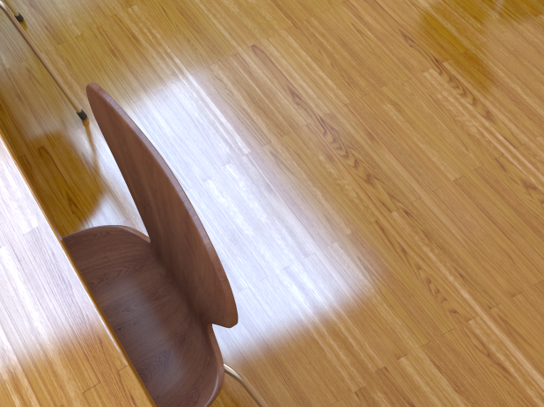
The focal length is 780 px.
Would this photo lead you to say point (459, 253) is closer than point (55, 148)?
Yes

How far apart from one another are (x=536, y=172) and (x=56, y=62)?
120 centimetres

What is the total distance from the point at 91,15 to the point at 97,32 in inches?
2.6

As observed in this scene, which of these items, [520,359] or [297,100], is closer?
[520,359]

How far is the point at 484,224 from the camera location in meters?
1.62

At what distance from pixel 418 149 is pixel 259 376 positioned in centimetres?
62

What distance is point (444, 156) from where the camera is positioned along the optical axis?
1.72 m

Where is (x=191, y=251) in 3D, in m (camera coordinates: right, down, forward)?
(-0.10, 0.06, 0.98)

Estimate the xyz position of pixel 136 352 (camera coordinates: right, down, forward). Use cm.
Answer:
(-20, 22, 116)

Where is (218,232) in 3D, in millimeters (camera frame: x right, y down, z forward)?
(-115, 63, 1687)

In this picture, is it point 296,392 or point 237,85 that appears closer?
point 296,392

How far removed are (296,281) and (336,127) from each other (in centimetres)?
40

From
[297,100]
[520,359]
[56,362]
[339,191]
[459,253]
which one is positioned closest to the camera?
[56,362]

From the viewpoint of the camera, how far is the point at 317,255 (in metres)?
1.63

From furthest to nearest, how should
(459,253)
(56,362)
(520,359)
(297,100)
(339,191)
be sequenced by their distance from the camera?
1. (297,100)
2. (339,191)
3. (459,253)
4. (520,359)
5. (56,362)

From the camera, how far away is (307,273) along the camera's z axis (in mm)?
1609

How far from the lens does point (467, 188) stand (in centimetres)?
167

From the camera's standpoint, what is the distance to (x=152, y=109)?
1.89 m

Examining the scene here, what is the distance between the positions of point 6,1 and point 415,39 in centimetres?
104

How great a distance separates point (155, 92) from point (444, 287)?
847 millimetres

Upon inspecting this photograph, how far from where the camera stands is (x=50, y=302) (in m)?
0.96

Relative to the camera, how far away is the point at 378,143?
1.76 m

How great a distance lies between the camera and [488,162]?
170 centimetres
